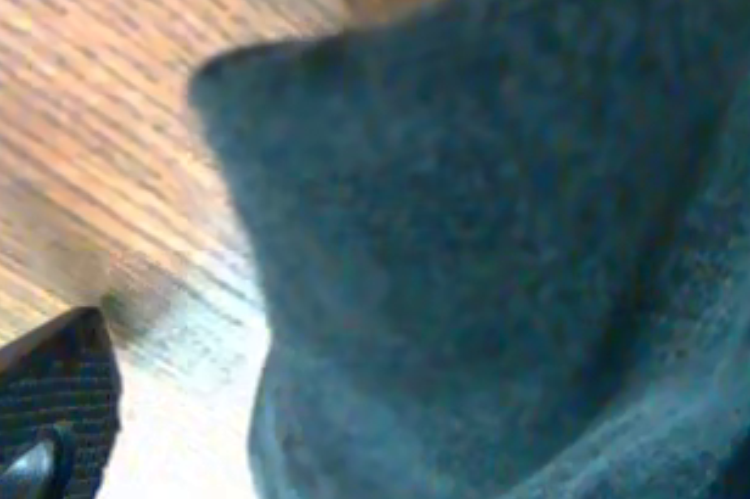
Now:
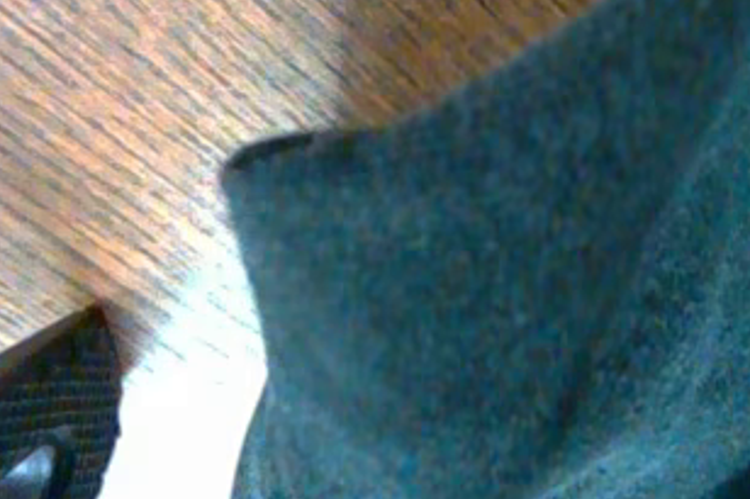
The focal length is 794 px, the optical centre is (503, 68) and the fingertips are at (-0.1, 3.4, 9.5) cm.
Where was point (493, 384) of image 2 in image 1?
[517, 328]
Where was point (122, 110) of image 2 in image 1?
[115, 37]
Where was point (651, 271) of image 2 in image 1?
[694, 202]
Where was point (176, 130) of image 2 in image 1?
[173, 57]
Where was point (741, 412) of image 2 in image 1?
out of view
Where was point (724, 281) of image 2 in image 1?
out of view
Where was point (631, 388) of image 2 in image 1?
[672, 330]
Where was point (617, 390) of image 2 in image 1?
[656, 333]
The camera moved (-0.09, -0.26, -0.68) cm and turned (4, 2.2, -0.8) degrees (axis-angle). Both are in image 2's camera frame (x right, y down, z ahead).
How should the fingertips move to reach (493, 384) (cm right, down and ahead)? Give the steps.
In image 1: (517, 328)
Lens distortion: small, but the shift is too small to rely on once the turn is undone
Depth ≈ 8.9 cm
Right of the camera = (x - centre x) · depth / focal length = (493 - 503) · 8.9 / 794 = -0.1 cm
Down from the camera = (y - centre y) · depth / focal length = (384 - 68) · 8.9 / 794 = 3.5 cm
From the fingertips = (right, down, depth) - fingertips = (-0.1, 3.5, 8.9) - (-0.1, 3.4, 9.5) = (0.0, 0.1, -0.6) cm
If I closed now, would that point be between the fingertips? yes
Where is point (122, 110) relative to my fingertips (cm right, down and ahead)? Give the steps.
In image 1: (115, 37)
Lens distortion: small
Corrected for the turn = (115, 37) rotated by (-4, -2.2, 0.8) degrees = (77, 87)
Shift in x = 77 - 122 = -45 px
Pixels from centre = 77 - 503 = -426 px
Depth = (focal length · move right - pixels from centre · move ahead) / shift = (794 · (-0.09) - (-426) · (-0.68)) / (-45) = (-71.46 - 289.68) / (-45) = -361.14 / (-45) = 8.0 cm
Right of the camera = (x - centre x) · depth / focal length = (122 - 503) · 8.0 / 794 = -3.8 cm
Down from the camera = (y - centre y) · depth / focal length = (110 - 68) · 8.0 / 794 = 0.4 cm
From the fingertips = (right, down, depth) - fingertips = (-3.8, 0.4, 8.0) - (-0.1, 3.4, 9.5) = (-3.7, -3.0, -1.5) cm
If I closed now, would that point be between the fingertips? no
